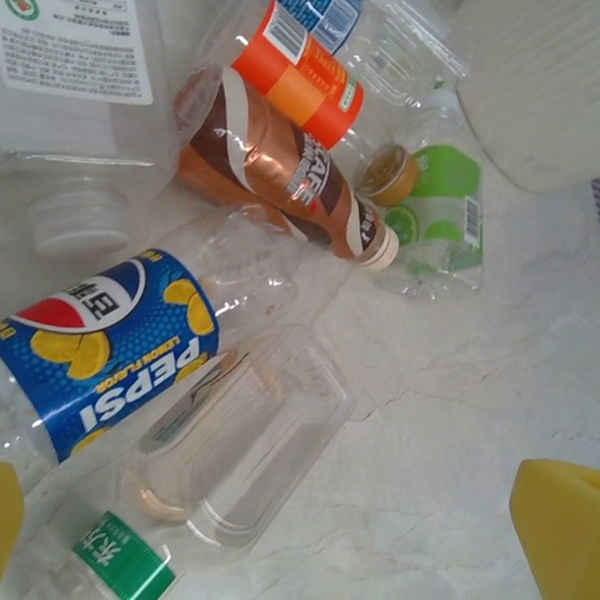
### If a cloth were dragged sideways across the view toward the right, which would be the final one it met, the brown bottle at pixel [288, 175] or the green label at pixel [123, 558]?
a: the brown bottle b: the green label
a

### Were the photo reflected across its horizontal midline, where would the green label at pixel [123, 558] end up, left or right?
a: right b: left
b

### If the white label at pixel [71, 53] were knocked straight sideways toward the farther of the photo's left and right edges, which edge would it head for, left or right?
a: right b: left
a

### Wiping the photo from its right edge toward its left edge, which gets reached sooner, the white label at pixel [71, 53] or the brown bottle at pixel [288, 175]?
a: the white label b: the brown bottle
b

